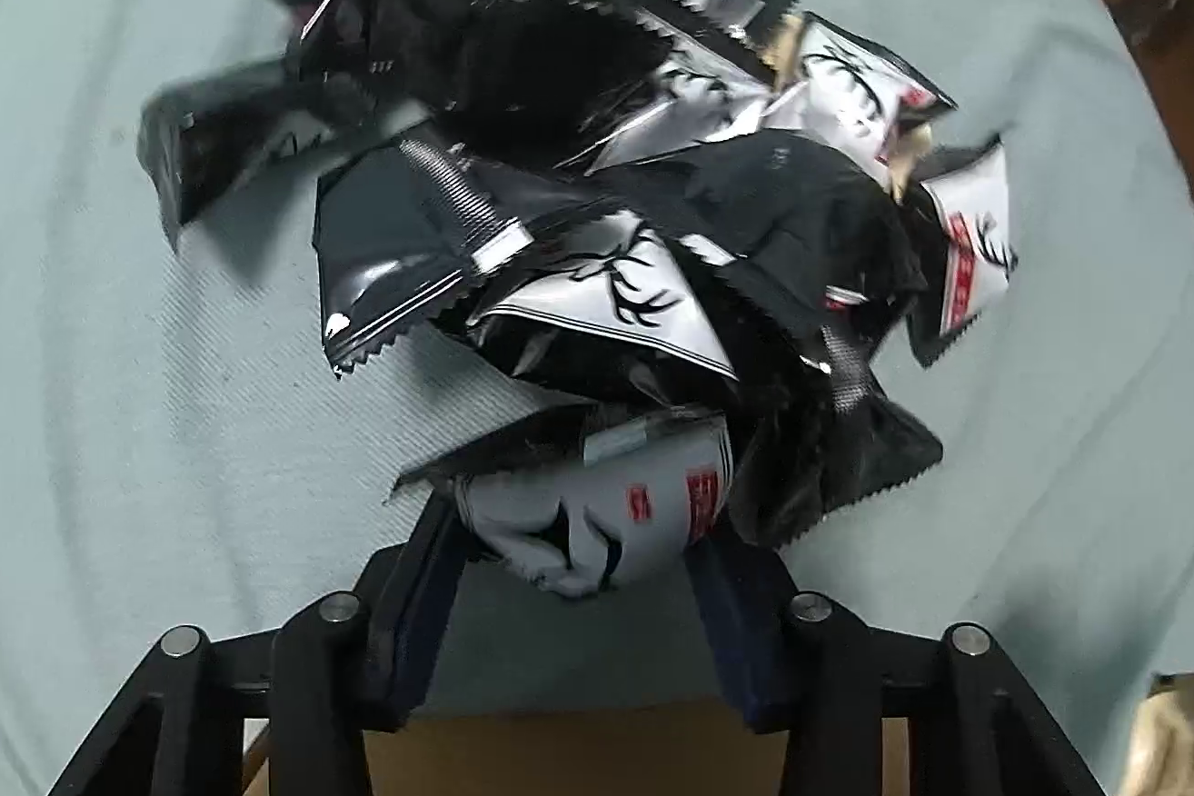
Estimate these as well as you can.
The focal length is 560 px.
[request] If this photo were flipped left to right, would the black-and-white foil snack packet at pixel (x=606, y=518) appear to the right or left of the black snack packet at pixel (x=212, y=133)?
[reply] Left
[request] In this photo, which way should my eyes move to go from the black-and-white foil snack packet at pixel (x=606, y=518) to the black snack packet at pixel (x=212, y=133), right or left?
[reply] Left
